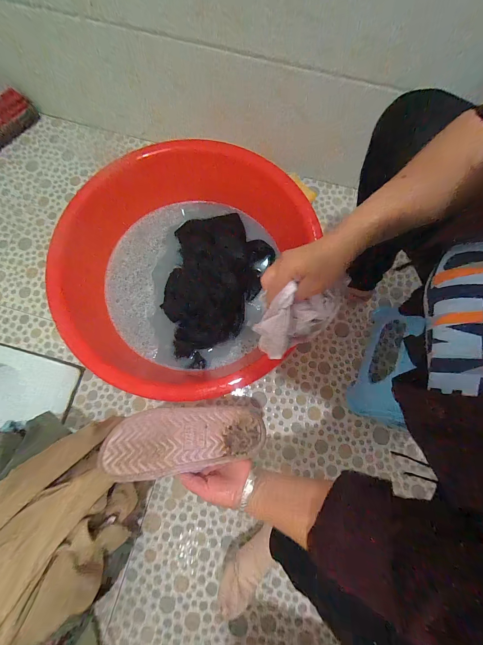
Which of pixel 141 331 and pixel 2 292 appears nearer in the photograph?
pixel 141 331

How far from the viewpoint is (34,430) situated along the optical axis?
0.493m

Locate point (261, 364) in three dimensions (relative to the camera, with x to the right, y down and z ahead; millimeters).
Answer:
(38, 79, 488)

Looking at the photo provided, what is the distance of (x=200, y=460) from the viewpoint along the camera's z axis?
366mm

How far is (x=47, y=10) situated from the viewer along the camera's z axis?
1.829 feet

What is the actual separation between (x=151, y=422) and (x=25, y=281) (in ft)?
1.929

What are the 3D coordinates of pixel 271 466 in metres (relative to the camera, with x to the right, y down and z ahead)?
(0.067, 0.328, 0.592)

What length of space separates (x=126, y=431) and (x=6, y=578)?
212mm

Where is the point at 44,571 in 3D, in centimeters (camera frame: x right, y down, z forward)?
(-26.5, 33.5, 34.9)

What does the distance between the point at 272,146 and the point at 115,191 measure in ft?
1.439

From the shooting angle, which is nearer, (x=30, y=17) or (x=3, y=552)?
(x=3, y=552)

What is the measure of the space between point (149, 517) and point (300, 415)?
404 millimetres

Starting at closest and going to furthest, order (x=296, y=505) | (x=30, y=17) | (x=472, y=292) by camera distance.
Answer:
1. (x=472, y=292)
2. (x=296, y=505)
3. (x=30, y=17)

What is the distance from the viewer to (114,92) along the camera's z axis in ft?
2.388

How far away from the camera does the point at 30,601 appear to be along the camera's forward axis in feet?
1.111

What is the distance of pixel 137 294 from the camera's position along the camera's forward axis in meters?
0.638

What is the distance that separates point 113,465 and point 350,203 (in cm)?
82.4

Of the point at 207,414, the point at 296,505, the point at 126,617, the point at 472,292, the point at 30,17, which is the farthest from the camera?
the point at 30,17

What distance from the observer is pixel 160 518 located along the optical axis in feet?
1.877

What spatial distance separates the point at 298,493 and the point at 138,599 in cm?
50.7

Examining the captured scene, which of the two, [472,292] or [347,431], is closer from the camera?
[472,292]

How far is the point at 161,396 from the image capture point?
47.2 cm

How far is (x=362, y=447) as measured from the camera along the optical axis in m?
0.601
